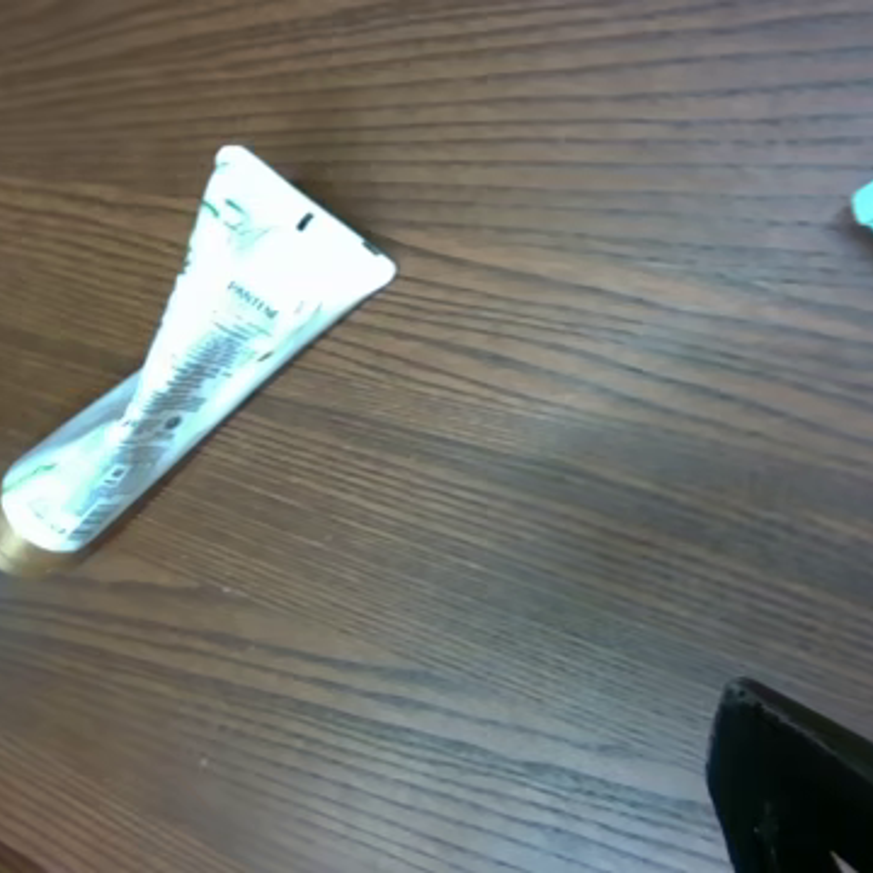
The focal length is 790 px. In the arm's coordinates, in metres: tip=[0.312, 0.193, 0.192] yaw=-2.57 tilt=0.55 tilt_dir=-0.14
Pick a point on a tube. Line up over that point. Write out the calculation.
Tube: pixel (280, 270)
Spot straight below the gripper: (568, 492)
Error right in the picture ≈ -0.099 m
Error up in the picture ≈ 0.078 m
Picture right, in the arm's axes = (cos(yaw), sin(yaw)) = (cos(-2.57), sin(-2.57)) = (-0.841, -0.541)
Picture up, in the arm's axes = (-sin(yaw), cos(yaw)) = (0.541, -0.841)
Move = error right × picture right + error up × picture up = -0.099 × (-0.841, -0.541) + 0.078 × (0.541, -0.841) = (0.125, -0.012) m
Goal = tip + move = (0.312, 0.193) + (0.125, -0.012) = (0.437, 0.181) m
Distance to move = √(0.125² + (-0.012)²) = 0.126 m
Lined up before the move (within 0.02 m)? 0.126 ≥ 0.02, so no
